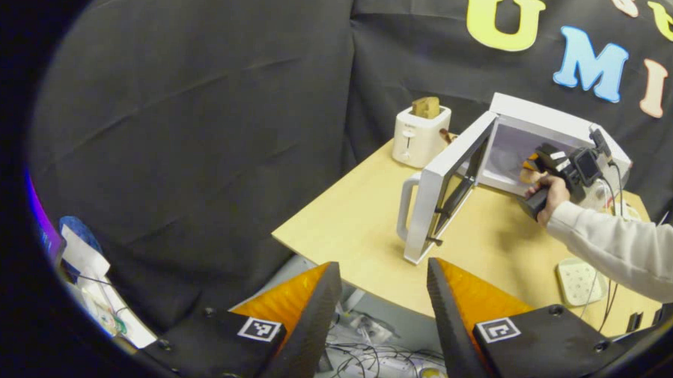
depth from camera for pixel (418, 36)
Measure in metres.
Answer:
0.798 metres
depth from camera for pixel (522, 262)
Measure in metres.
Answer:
0.424 metres
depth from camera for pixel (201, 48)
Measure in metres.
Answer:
0.537 metres
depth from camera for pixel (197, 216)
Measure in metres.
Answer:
0.830 metres
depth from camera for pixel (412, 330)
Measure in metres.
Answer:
1.066 metres
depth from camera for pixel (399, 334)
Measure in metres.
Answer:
1.060 metres
